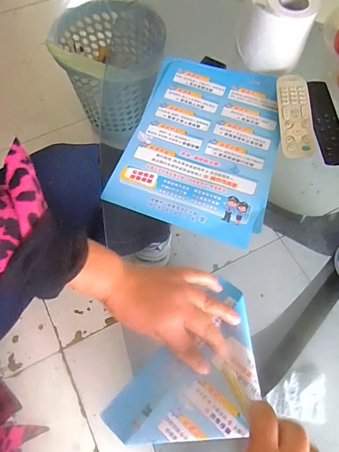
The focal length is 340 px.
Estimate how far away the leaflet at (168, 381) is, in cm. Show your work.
Edges: (244, 296), (118, 438)
Physical size ≈ 20.9 cm
Size in the image = √((244 − 118)² + (438 − 296)²) = 190 px
Distance = focal length × physical size ÷ size in the image = 340 × 20.9 ÷ 190 = 37.4 cm
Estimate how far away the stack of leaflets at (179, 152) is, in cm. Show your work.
Edges: (230, 69), (177, 227)
Physical size ≈ 24.6 cm
Size in the image = √((230 − 177)² + (227 − 69)²) = 167 px
Distance = focal length × physical size ÷ size in the image = 340 × 24.6 ÷ 167 = 50.1 cm
